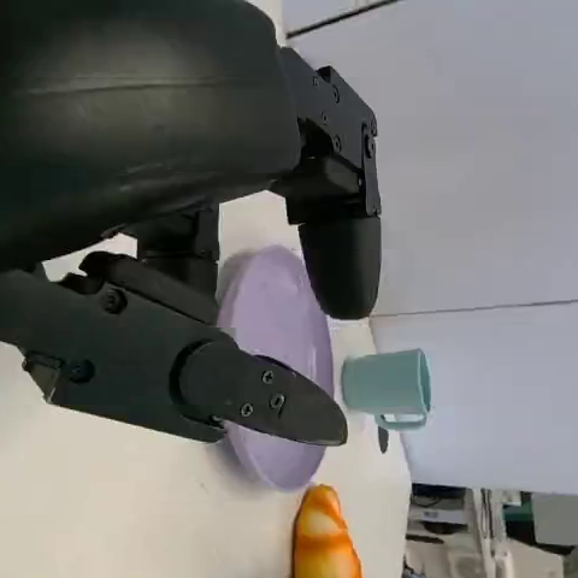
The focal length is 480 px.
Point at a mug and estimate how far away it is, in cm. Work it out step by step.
Location: (388, 382)
Edge pixels: (343, 398), (430, 387)
Size in the image = √((430 - 343)² + (398 - 387)²) = 88 px
Real size ≈ 11.5 cm
Depth = focal length · real size / size in the image = 480 · 11.5 / 88 = 62.7 cm
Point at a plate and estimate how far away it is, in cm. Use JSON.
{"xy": [279, 301], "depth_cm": 45.5}
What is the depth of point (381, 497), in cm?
70.9
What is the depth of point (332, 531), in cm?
42.7
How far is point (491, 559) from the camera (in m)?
1.475
